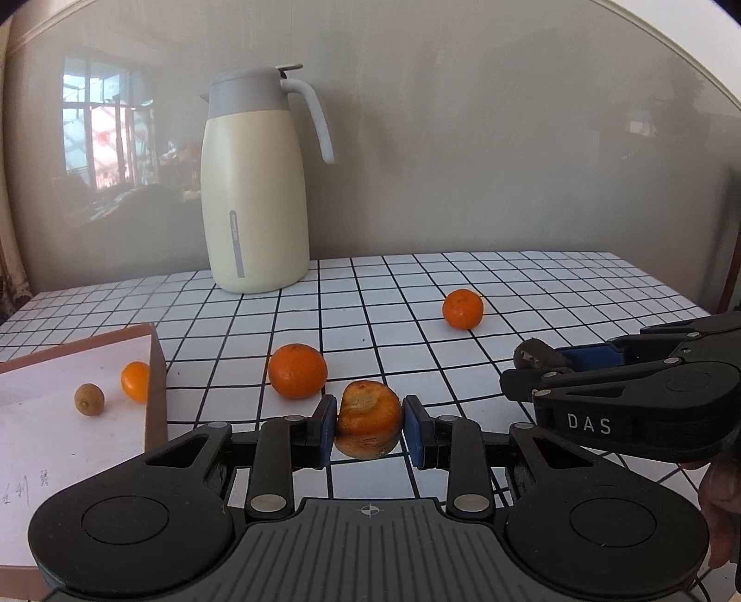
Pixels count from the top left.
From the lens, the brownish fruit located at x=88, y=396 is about 197mm away.
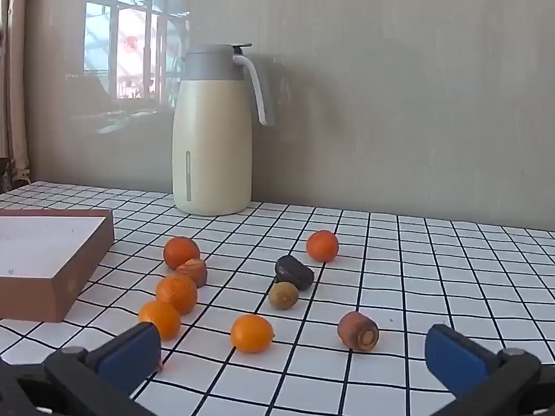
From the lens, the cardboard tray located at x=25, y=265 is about 434mm away.
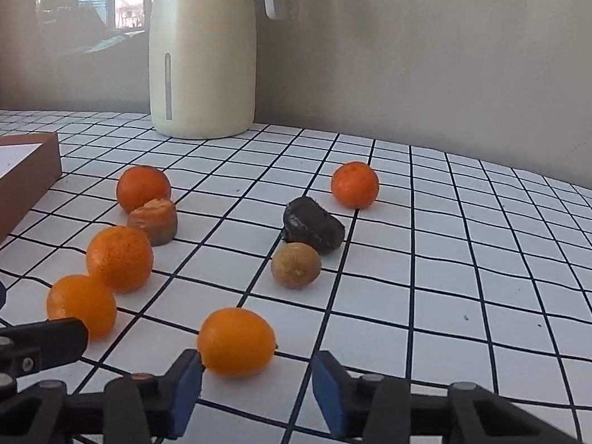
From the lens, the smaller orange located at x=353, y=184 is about 320mm away.
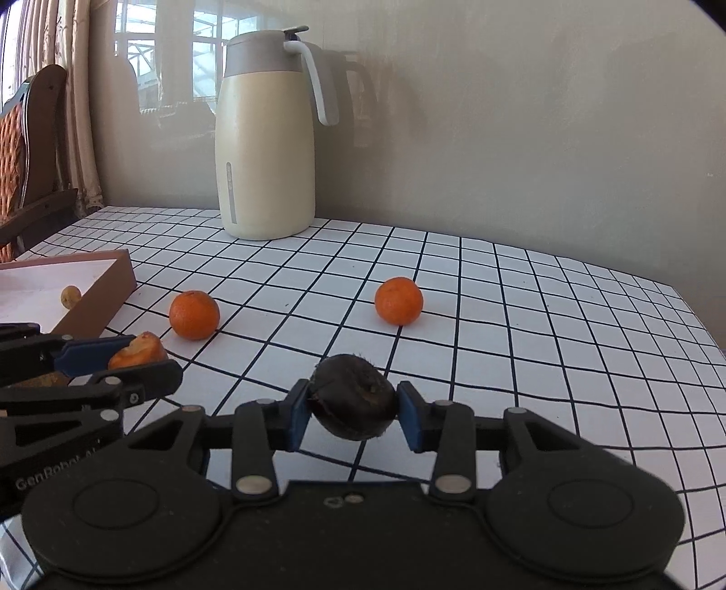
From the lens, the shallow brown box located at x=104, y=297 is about 259mm away.
